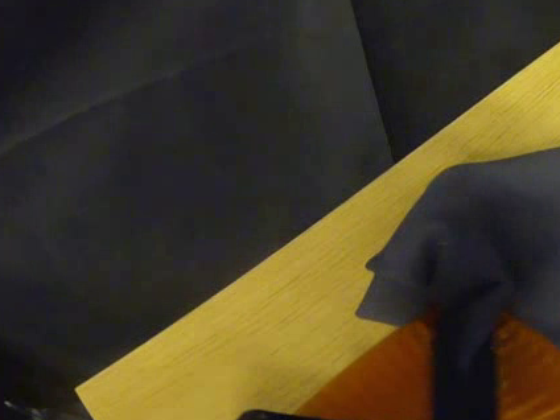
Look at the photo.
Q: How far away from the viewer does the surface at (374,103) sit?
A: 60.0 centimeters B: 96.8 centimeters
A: A
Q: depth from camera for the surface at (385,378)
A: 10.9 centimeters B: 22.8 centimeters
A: A
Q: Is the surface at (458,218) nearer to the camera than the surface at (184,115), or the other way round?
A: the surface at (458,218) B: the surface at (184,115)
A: A
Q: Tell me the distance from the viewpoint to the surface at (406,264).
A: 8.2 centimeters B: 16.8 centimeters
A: B
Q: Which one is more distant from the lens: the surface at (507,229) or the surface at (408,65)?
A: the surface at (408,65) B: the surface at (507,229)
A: A
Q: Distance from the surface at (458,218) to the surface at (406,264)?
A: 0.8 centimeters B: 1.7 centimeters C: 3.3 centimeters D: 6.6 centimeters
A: C
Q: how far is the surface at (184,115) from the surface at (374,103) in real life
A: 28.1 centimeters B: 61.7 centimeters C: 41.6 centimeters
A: A
